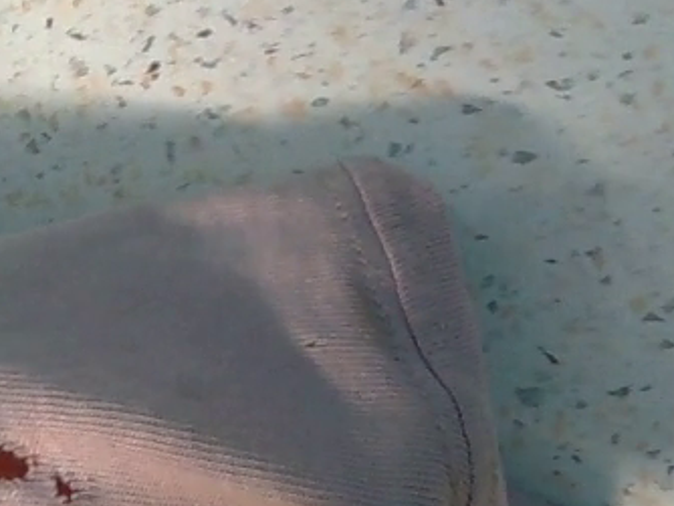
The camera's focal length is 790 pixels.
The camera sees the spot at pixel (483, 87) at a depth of thirteen centimetres.
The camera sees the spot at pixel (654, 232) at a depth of twelve centimetres.
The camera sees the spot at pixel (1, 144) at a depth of fifteen centimetres.
